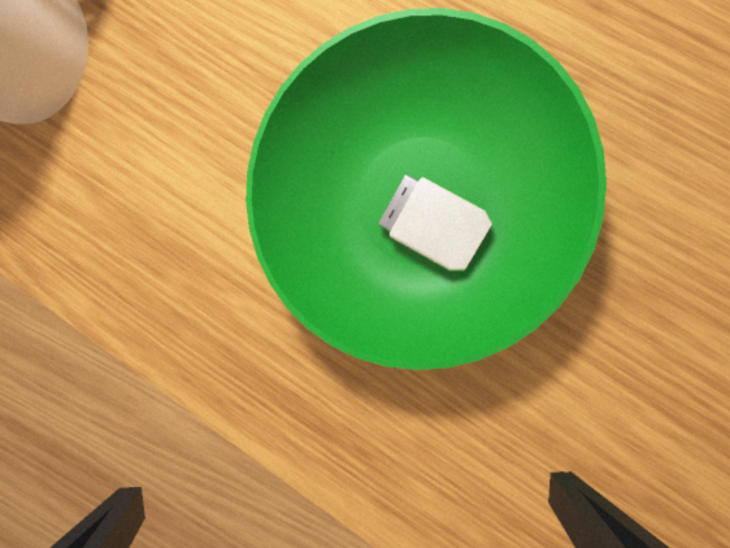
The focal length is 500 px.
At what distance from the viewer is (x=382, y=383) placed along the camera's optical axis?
268 mm

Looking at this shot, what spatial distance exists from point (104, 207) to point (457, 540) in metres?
0.275

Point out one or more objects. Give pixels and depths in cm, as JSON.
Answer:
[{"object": "bowl", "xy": [451, 134], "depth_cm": 25.2}, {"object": "mug", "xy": [11, 43], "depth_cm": 24.6}, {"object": "plug", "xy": [435, 222], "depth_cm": 24.4}]

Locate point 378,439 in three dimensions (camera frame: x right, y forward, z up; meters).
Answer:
(0.007, 0.270, -0.090)

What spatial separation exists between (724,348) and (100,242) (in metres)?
0.337

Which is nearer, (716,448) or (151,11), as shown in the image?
(716,448)

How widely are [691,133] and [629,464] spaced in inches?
6.37

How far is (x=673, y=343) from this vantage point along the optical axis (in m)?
0.242

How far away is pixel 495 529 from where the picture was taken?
26.0 centimetres

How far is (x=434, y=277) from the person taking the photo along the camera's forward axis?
256mm

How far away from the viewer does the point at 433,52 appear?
0.761 feet

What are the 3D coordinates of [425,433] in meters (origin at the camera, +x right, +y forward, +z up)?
(0.032, 0.265, -0.085)

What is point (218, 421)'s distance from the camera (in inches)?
11.27

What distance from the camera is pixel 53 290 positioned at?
0.992ft

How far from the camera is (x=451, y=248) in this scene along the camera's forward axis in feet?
0.796

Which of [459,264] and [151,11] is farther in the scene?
[151,11]

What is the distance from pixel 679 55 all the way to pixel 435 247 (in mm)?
143
